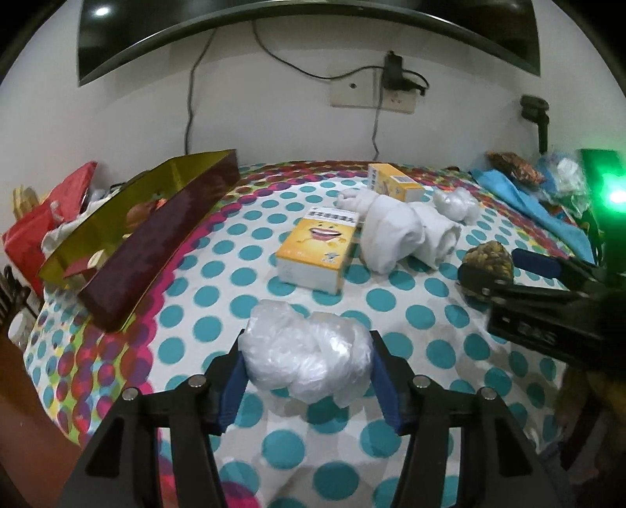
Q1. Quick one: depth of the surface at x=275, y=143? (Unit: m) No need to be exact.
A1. 0.43 m

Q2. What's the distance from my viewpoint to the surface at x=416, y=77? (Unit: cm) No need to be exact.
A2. 32 cm

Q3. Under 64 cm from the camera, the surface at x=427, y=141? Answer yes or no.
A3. yes

